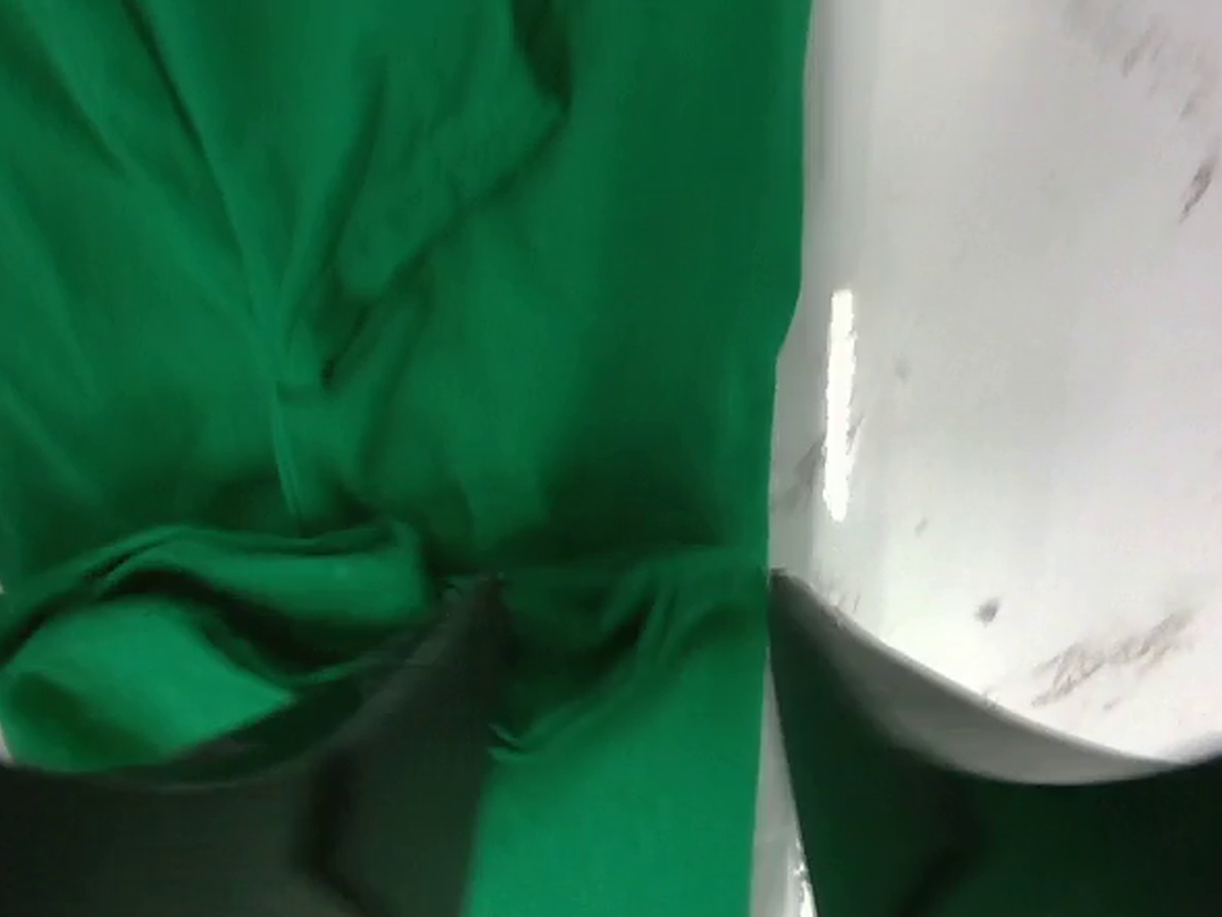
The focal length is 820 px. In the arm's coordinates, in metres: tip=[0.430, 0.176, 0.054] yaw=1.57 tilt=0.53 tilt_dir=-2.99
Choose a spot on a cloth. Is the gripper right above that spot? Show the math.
Cloth: at (389, 283)
Going straight down, the gripper lands at: (642, 549)
Gap right in the image ~ -0.050 m
Gap up in the image ~ 0.053 m
Image right, in the arm's axes = (cos(yaw), sin(yaw)) = (cos(1.57), sin(1.57)) = (0.001, 1.000)
Image up, in the arm's axes = (-sin(yaw), cos(yaw)) = (-1.000, 0.001)
Move = gap right * image right + gap up * image up = -0.050 * (0.001, 1.000) + 0.053 * (-1.000, 0.001) = (-0.053, -0.050) m
Goal = tip + move = (0.430, 0.176) + (-0.053, -0.050) = (0.377, 0.126) m
Length of the move = sqrt((-0.053)**2 + (-0.050)**2) = 0.073 m
Lined up (within 0.02 m)? 0.073 >= 0.02, so no
